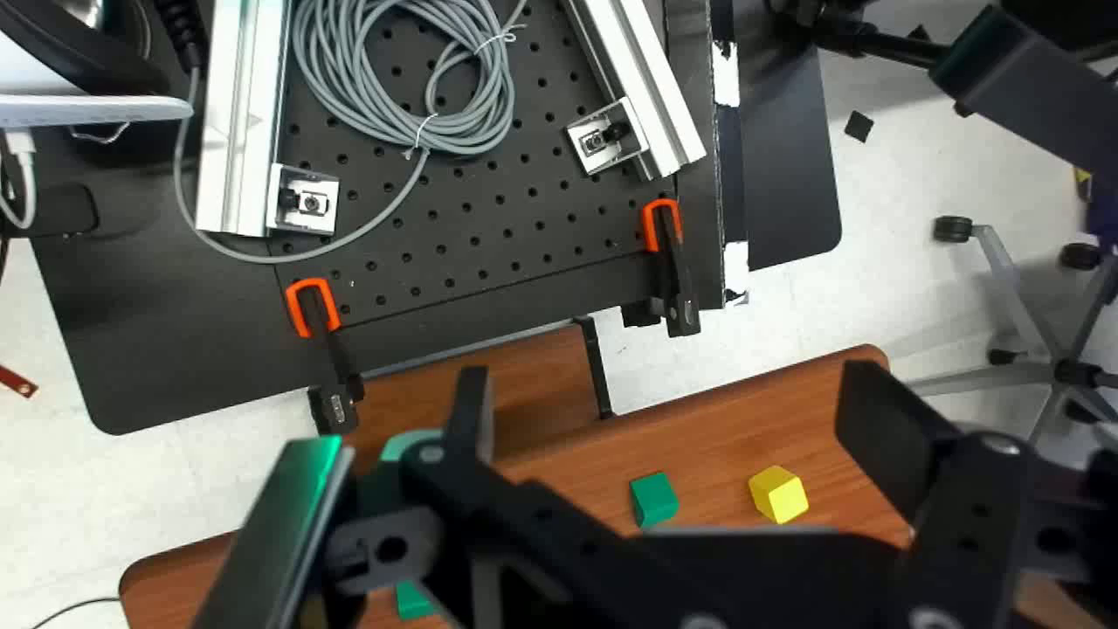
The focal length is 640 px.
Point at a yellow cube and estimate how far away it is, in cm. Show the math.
Position in the image: (780, 494)
Endpoints: (753, 504), (802, 485)
Size in pixels = sqrt((802 - 753)^2 + (504 - 485)^2) = 53 px
Real size: about 4.1 cm
Depth = focal length * real size / size in pixels = 640 * 4.1 / 53 = 49.5 cm
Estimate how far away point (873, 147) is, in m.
1.390
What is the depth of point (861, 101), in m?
1.372
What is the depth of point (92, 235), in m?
0.407
